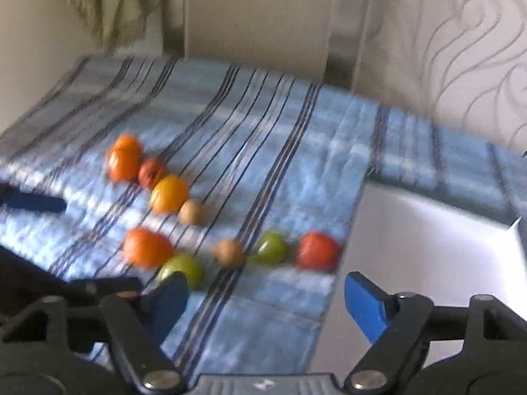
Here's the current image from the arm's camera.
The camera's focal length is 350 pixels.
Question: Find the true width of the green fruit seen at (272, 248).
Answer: 0.026 m

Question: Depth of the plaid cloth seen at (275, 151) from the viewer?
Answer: 0.412 m

